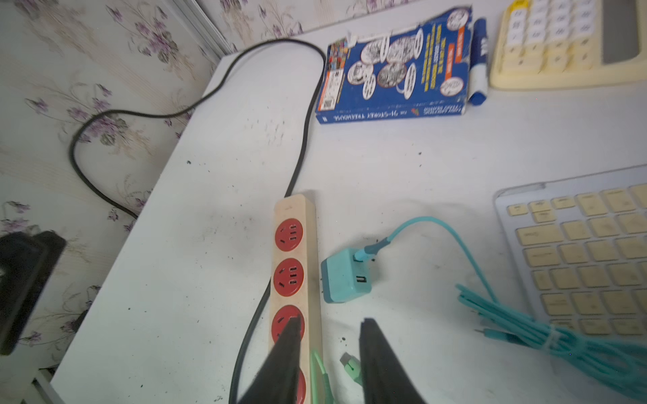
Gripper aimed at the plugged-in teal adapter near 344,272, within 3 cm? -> no
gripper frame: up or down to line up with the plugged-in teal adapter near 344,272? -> down
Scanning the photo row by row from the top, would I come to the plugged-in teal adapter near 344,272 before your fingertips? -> yes
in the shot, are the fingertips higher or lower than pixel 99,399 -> higher
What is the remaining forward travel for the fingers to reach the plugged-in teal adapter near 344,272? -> 10.4 cm
